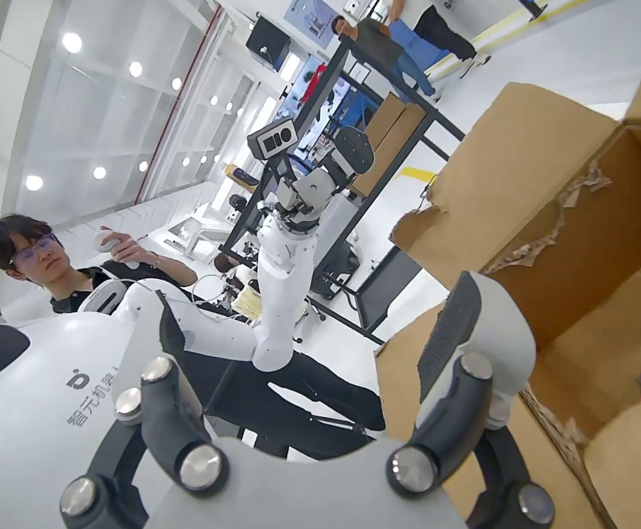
**Question:** Along the viewing direction, how far away is point (x=545, y=276)?
A) 60.6 centimeters B) 15.3 centimeters C) 7.7 centimeters D) 30.4 centimeters
**Answer:** D

**Question:** What's the range from the camera to point (x=65, y=284)?
A) 24.0 centimeters B) 46.5 centimeters C) 90.4 centimeters
**Answer:** C

**Question:** distance camera point (x=404, y=381)
A) 14.4 centimeters B) 30.5 centimeters C) 20.9 centimeters
**Answer:** B

**Question:** Point (x=404, y=381) is how far from point (x=79, y=165)?
A) 280.0 centimeters B) 537.9 centimeters
**Answer:** B

**Question:** Figure out whether point (x=590, y=84) or point (x=407, y=334) is nearer the camera.
A) point (x=407, y=334) B) point (x=590, y=84)
**Answer:** A

**Question:** which is nearer, point (x=79, y=165) or point (x=599, y=215)
A) point (x=599, y=215) B) point (x=79, y=165)
**Answer:** A

**Question:** Work out how far point (x=590, y=84) is from point (x=407, y=334).
A) 184.4 centimeters B) 130.6 centimeters C) 260.5 centimeters D) 92.5 centimeters
**Answer:** A

